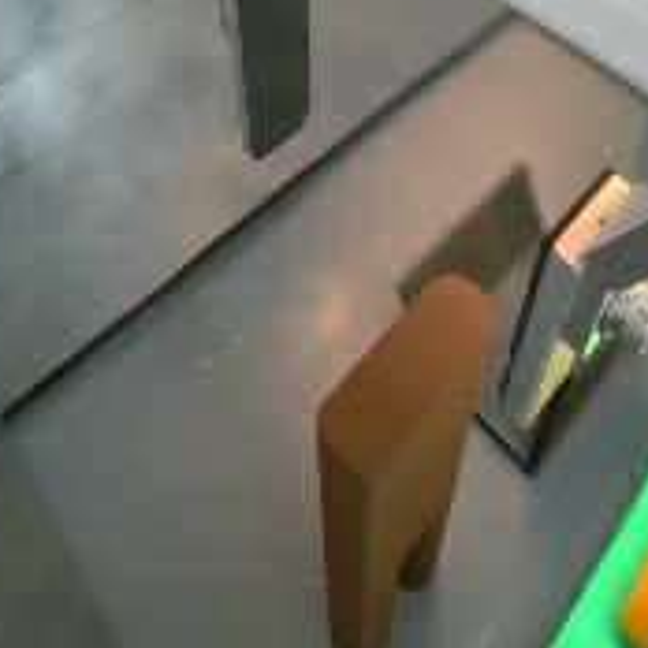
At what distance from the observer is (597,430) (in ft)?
1.077

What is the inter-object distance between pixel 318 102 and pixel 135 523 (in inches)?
10.04

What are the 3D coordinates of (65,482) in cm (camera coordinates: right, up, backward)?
(-14.4, -6.6, -32.7)

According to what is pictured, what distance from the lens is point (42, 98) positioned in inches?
13.97

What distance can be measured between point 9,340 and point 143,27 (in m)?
0.167

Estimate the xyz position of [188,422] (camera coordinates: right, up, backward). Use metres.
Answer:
(-0.079, -0.043, -0.343)

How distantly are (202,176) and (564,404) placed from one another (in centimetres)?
25.0

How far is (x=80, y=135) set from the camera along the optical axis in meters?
0.362

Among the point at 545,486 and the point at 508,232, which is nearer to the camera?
the point at 545,486

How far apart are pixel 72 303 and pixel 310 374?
0.482 ft

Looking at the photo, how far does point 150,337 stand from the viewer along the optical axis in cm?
37.4

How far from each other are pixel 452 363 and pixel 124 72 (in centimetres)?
29.0

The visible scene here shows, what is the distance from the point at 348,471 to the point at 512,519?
18.0 centimetres

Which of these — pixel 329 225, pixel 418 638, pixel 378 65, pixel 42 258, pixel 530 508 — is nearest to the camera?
pixel 418 638

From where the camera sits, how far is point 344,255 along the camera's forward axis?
40.1 cm

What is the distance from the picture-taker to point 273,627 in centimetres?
28.4

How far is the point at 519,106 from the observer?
474 mm

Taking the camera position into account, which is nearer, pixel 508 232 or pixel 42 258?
pixel 42 258

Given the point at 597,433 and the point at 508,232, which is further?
the point at 508,232

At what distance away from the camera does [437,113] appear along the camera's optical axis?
0.471 m

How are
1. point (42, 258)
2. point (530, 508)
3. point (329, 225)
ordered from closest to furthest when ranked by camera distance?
point (530, 508), point (42, 258), point (329, 225)

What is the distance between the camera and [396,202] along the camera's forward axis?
425 mm

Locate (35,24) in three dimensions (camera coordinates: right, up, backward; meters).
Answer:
(-0.170, 0.133, -0.355)
